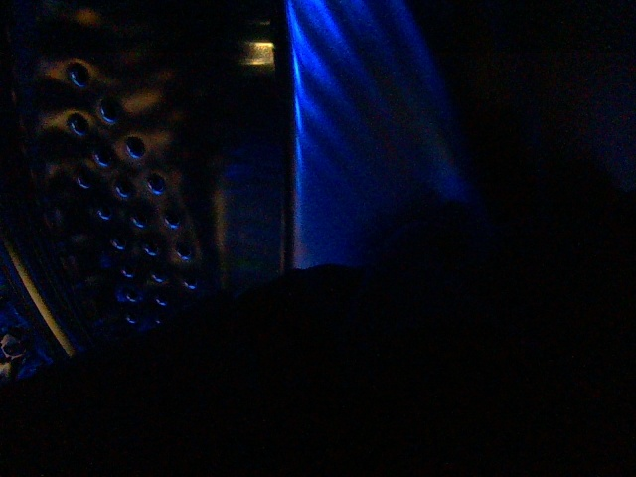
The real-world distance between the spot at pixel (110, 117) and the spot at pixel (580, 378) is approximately 0.23 metres.
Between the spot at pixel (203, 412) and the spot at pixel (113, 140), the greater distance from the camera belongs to the spot at pixel (113, 140).
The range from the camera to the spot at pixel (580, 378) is 0.05 metres.
